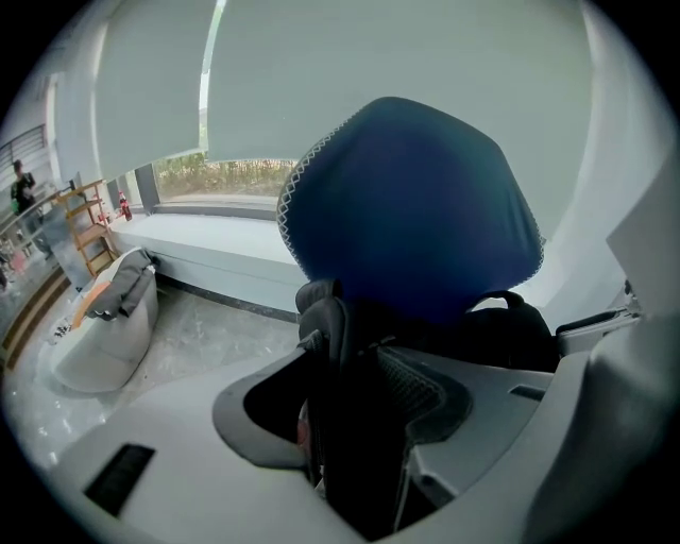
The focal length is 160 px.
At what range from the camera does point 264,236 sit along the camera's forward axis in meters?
0.594

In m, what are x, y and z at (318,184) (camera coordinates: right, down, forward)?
(-0.025, -0.096, 0.164)

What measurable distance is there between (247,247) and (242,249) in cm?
1.8

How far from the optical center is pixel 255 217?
703 millimetres

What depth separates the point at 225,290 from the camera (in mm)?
645

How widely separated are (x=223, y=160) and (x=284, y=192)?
0.615m

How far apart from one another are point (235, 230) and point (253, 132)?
395mm

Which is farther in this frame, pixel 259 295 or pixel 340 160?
pixel 259 295

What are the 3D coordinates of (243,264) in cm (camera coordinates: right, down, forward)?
(-33.9, -2.4, 51.4)

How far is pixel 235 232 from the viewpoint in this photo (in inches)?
23.49

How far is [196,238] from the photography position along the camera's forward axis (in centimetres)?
53.3

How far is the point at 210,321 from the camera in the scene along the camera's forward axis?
0.650m

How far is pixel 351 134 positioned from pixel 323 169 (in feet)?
0.207

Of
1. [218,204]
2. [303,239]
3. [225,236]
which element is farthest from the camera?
[218,204]

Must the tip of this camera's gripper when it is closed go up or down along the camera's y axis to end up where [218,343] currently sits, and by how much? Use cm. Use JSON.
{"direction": "down", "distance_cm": 27.7}

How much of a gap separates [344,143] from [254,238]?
1.751 ft

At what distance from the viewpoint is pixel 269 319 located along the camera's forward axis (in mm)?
724

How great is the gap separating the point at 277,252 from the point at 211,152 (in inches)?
20.12

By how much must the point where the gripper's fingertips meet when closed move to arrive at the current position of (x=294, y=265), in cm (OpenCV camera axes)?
(-14.9, -7.2, 37.7)

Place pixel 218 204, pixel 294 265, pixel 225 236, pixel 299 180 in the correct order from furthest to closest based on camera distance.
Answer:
1. pixel 218 204
2. pixel 225 236
3. pixel 294 265
4. pixel 299 180

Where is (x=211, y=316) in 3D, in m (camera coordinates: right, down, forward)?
(-0.652, 0.230, 0.670)

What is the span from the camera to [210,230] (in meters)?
0.592

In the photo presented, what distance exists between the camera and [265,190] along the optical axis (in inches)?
30.28

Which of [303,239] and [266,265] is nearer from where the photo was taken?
[303,239]

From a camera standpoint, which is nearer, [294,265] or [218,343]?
[294,265]

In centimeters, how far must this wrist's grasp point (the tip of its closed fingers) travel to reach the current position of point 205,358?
79.4
